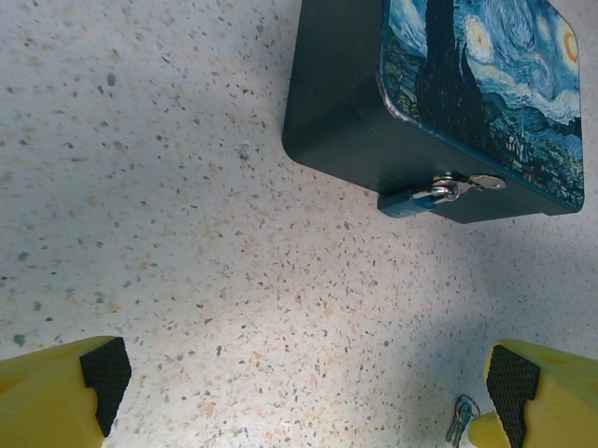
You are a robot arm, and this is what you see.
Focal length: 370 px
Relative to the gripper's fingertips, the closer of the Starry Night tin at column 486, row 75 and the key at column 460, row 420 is the Starry Night tin.
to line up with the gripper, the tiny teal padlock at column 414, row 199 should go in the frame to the left.
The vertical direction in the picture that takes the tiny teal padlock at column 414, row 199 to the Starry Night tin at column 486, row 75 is up.
